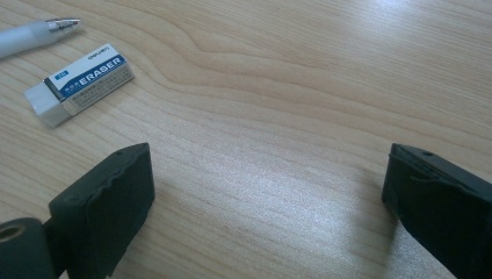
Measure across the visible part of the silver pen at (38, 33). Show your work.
Physical span ≈ 1.2 cm
Opposite edges: (35, 21), (42, 45)
Span in the image = √((42 - 35)² + (45 - 21)²) = 25 px
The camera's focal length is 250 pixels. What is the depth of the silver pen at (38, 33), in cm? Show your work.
Depth = focal length × physical span / span in the image = 250 × 1.2 / 25 = 12.0 cm
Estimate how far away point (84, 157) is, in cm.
10.7
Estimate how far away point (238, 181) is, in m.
0.103
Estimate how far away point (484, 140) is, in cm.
11.0
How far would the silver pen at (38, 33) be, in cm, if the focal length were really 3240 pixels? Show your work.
Depth = focal length × physical span / span in the image = 3240 × 1.2 / 25 = 155.5 cm
